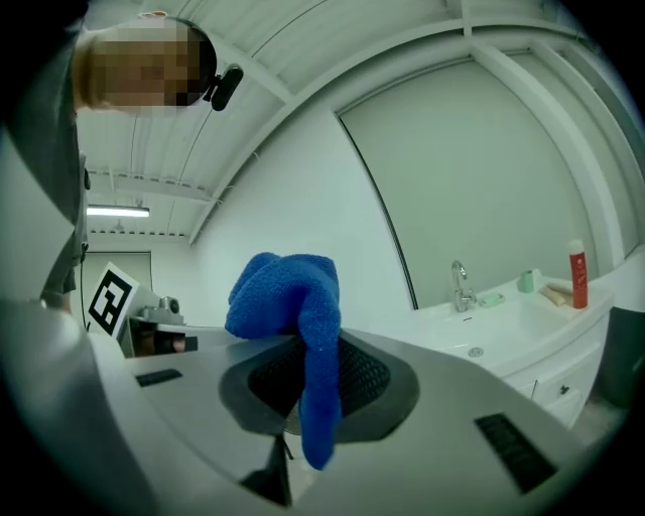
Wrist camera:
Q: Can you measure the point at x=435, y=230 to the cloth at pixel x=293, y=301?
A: around 39.7 in
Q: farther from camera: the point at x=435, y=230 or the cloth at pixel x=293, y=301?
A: the point at x=435, y=230
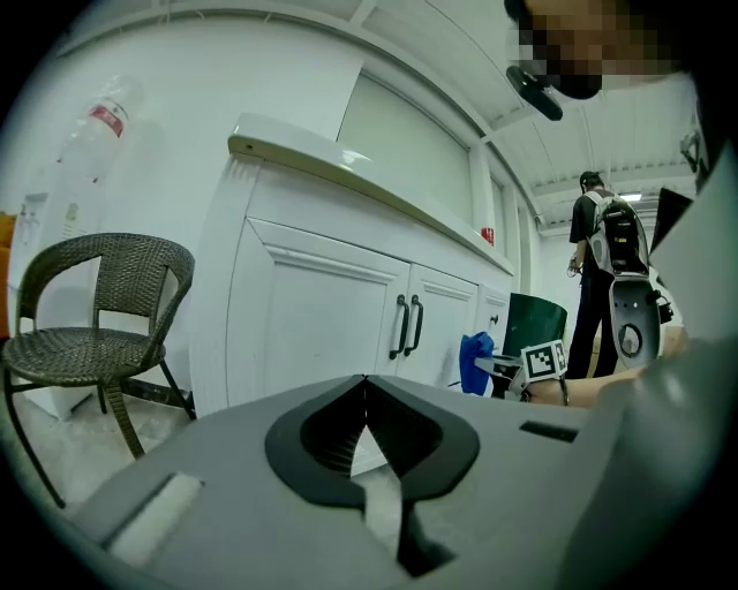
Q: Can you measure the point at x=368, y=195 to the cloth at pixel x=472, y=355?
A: around 16.1 in
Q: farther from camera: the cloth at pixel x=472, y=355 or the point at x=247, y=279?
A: the cloth at pixel x=472, y=355
